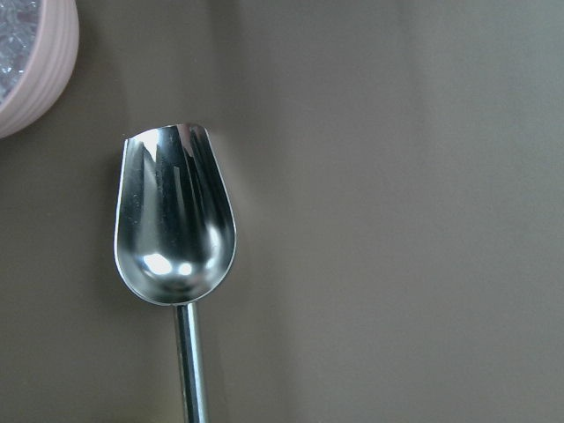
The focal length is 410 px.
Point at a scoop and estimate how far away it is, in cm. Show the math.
Location: (174, 224)
Edge pixels: (120, 273), (226, 273)
Size in the image = 226 − 120 = 106 px
Real size ≈ 8.1 cm
Depth = focal length × real size ÷ size in the image = 410 × 8.1 ÷ 106 = 31.3 cm
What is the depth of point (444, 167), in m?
0.33
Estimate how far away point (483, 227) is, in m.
0.33
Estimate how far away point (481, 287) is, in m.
0.33
